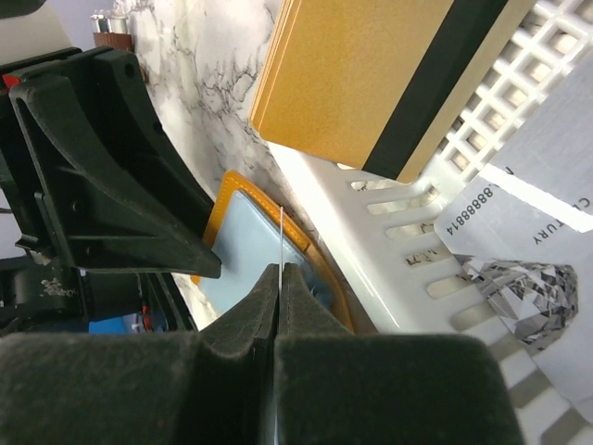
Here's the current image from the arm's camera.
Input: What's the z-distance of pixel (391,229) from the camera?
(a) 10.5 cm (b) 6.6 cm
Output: (a) 10.5 cm
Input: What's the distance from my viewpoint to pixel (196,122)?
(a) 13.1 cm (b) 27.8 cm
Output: (b) 27.8 cm
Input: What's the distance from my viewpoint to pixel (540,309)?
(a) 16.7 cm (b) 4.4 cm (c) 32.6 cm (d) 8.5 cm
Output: (d) 8.5 cm
